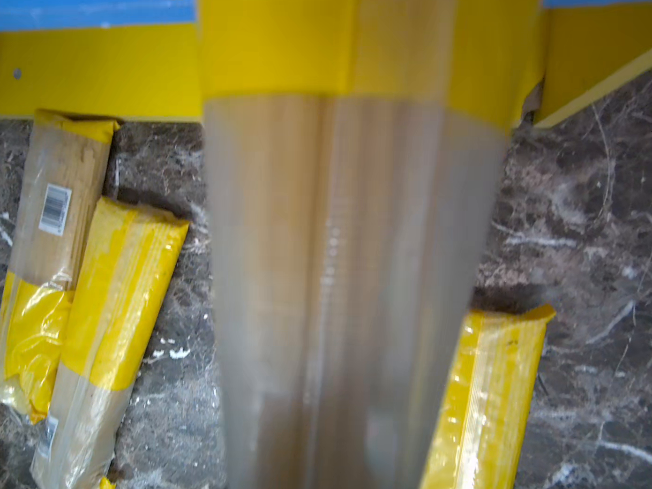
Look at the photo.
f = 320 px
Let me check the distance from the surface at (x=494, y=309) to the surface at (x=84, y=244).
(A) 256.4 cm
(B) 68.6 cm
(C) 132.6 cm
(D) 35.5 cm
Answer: (D)
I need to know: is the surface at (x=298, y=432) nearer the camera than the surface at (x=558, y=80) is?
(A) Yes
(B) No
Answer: (A)
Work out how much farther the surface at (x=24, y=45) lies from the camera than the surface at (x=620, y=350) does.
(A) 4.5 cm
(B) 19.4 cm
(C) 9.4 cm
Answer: (A)
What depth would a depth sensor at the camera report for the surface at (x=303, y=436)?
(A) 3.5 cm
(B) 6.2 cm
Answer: (B)
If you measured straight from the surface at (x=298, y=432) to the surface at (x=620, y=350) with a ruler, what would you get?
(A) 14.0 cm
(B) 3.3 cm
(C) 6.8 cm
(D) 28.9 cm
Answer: (D)
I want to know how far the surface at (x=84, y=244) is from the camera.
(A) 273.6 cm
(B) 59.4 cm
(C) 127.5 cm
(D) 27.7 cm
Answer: (D)
